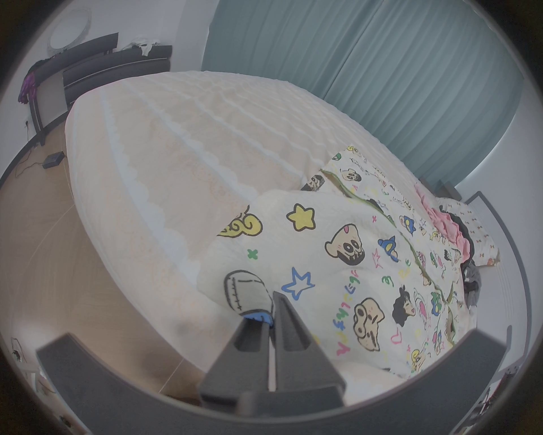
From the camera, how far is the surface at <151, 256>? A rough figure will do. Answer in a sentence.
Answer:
The surface at <151, 256> is at a depth of 3 inches.
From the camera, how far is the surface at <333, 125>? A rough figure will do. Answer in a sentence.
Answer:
The surface at <333, 125> is at a depth of 18 inches.
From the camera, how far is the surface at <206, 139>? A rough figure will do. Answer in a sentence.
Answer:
The surface at <206, 139> is at a depth of 6 inches.
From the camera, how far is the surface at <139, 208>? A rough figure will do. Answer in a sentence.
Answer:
The surface at <139, 208> is at a depth of 4 inches.
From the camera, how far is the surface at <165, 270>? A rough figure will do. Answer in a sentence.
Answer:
The surface at <165, 270> is at a depth of 3 inches.
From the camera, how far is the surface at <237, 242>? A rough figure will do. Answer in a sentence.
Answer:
The surface at <237, 242> is at a depth of 4 inches.
